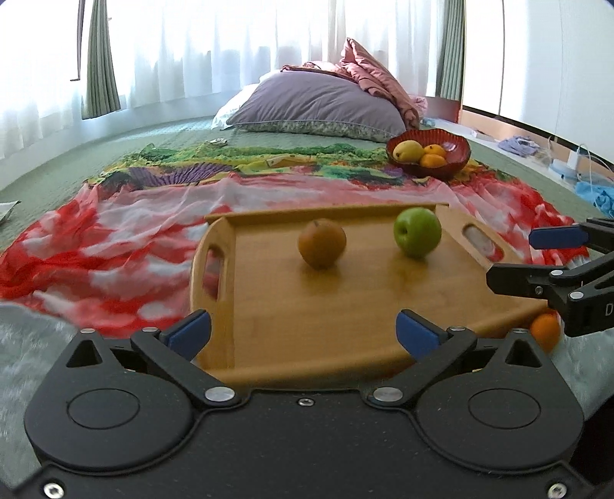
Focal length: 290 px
closest to cam between point (428, 290) and the purple pillow? Tell me briefly.

Point (428, 290), I think.

Check whether the camera can see a green apple. (Y/N)

Y.

Is a red bowl visible? (Y/N)

Y.

Is the wooden tray seen at (213, 250) at less than 200 mm from the camera? (Y/N)

N.

